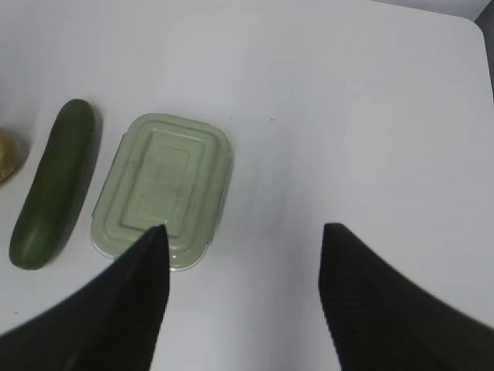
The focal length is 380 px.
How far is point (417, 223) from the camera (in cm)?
42.6
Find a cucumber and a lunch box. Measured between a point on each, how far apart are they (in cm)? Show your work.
Cucumber: at (53, 182), depth ≈ 35.3 cm
Lunch box: at (162, 189), depth ≈ 34.3 cm
Offset across the image ≈ 10.2 cm
Depth offset = 35.3 - 34.3 = 1.0 cm
Straight-line distance = √(offset across the image² + depth offset²) = √(10.2² + 1.0²) = 10.2 cm
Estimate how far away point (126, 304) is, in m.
0.080
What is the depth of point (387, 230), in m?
0.418
